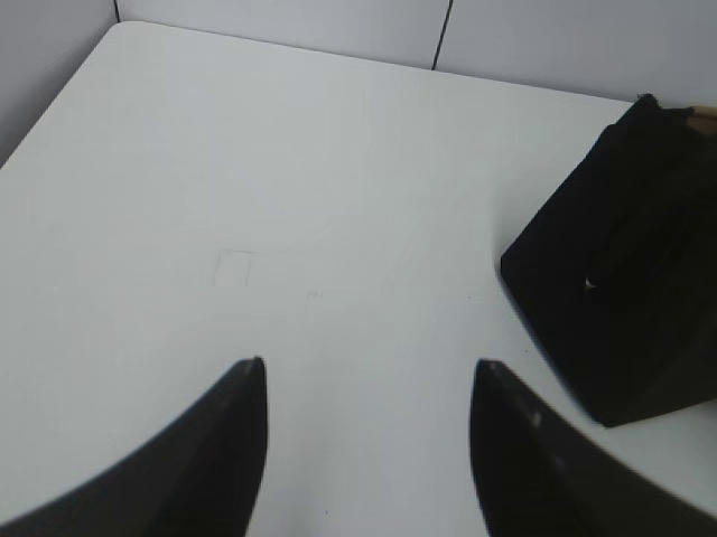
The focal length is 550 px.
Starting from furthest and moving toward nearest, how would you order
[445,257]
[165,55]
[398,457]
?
[165,55], [445,257], [398,457]

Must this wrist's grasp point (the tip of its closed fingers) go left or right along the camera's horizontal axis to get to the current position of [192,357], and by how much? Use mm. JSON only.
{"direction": "left", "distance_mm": 118}

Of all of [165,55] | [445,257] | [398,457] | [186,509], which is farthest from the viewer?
[165,55]

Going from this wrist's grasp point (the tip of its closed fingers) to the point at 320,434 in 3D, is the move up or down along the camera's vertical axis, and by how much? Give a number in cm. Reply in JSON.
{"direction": "down", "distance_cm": 8.3}

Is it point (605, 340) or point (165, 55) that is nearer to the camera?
point (605, 340)

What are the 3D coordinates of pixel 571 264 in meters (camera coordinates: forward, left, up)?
(0.380, -0.145, -0.008)

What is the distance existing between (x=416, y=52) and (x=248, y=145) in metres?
0.26

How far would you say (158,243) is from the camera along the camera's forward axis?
44.1cm

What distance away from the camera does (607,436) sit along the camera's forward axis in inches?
15.12

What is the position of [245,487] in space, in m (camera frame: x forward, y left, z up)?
(0.103, 0.022, -0.044)

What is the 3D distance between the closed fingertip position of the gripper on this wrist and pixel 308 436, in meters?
0.24

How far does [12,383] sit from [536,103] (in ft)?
1.94

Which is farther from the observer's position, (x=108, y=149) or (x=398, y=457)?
(x=108, y=149)

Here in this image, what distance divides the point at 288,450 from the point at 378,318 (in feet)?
0.41

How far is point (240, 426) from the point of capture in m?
0.10

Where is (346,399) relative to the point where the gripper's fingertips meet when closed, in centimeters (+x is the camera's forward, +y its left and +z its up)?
(25.0, 1.2, -6.7)

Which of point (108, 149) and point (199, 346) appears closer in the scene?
point (199, 346)

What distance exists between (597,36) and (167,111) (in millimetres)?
480

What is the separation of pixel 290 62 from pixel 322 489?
50.4cm

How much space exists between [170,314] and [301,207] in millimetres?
153

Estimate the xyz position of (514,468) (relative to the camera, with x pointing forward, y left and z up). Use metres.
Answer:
(0.092, -0.025, -0.036)

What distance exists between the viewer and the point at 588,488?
0.239 feet

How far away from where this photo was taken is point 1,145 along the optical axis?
0.53 meters

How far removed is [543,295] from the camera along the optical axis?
0.41 metres

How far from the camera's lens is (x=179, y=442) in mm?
83

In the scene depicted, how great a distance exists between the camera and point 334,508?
0.32 m

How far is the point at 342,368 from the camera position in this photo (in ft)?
1.27
